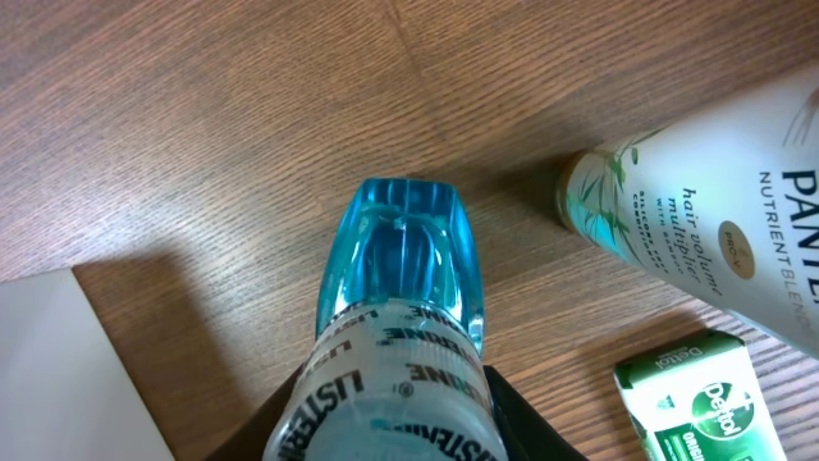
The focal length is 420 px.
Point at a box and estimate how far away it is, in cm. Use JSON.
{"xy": [686, 383], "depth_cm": 18.9}
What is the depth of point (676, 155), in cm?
10.2
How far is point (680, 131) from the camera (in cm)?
10.5
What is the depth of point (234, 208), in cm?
23.1
